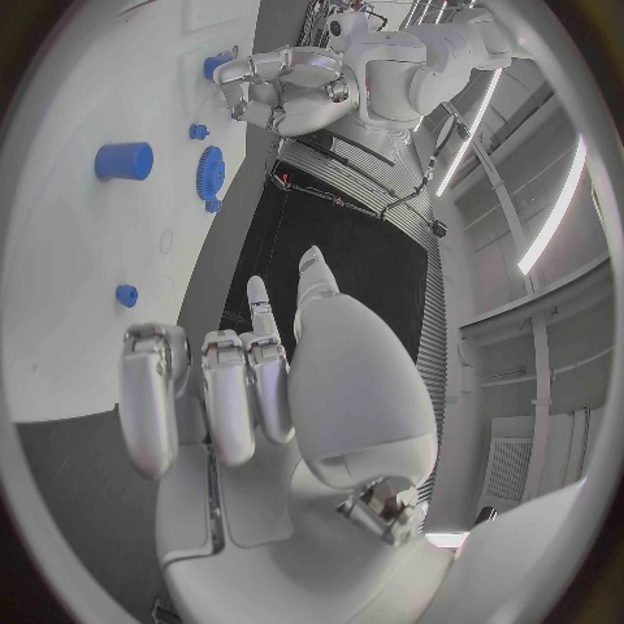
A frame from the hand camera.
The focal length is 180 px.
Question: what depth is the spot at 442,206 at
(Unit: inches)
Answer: 75.2 in from the camera.

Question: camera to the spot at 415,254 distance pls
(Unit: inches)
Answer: Around 48.6 in.

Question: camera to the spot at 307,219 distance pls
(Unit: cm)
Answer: About 97.8 cm from the camera.

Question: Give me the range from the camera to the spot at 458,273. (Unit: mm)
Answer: Depth: 1678 mm.

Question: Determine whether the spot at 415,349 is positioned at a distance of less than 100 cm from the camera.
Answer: No

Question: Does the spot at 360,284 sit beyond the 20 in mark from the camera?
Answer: Yes

